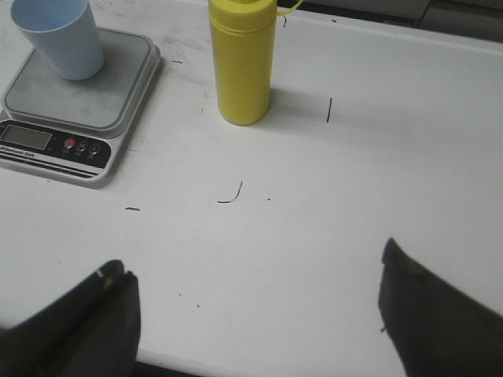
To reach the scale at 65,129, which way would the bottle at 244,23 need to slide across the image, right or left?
Left.
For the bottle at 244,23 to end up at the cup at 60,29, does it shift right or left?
Left.
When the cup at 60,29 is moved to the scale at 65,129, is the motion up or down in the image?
Down.
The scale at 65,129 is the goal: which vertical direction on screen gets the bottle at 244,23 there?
Down.
